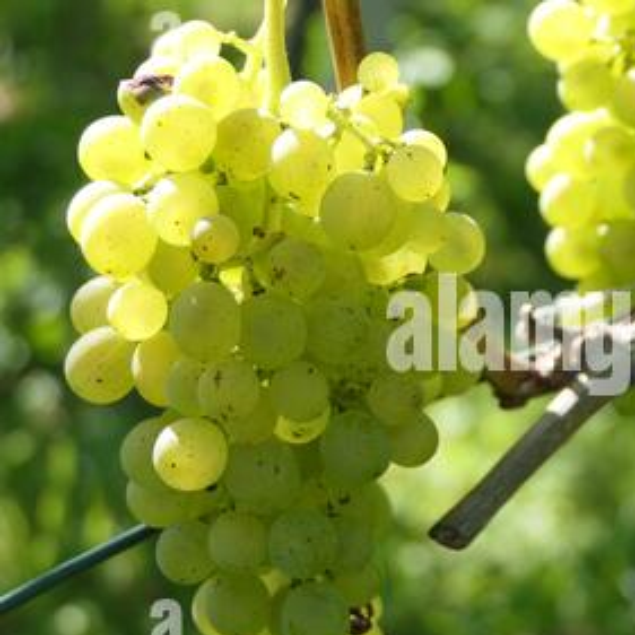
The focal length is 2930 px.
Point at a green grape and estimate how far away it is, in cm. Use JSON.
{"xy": [118, 236], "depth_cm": 58.3}
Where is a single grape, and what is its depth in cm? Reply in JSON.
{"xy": [190, 455], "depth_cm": 58.9}
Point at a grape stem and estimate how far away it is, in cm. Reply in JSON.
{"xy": [579, 394], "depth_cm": 65.4}
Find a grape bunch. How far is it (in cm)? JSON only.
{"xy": [263, 333], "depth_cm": 58.0}
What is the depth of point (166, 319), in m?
0.592
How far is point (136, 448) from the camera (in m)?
0.607
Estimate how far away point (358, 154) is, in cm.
59.1
